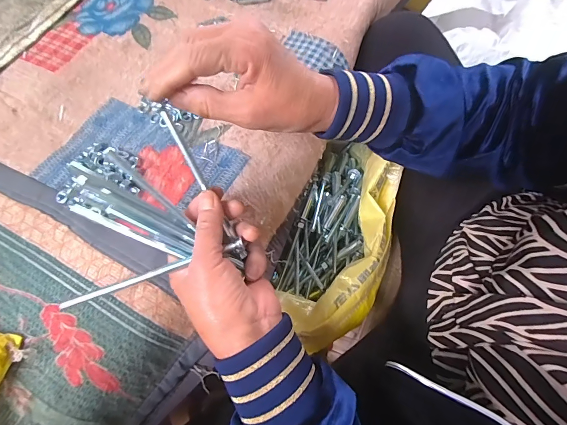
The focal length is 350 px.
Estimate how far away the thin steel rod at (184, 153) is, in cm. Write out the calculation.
Opposite edges: (162, 110), (206, 190)
True span: about 7.0 cm
Span in pixels = sqrt((206 - 162)^2 + (190 - 110)^2) = 91 px
Depth = focal length * true span / span in pixels = 350 * 7.0 / 91 = 26.9 cm
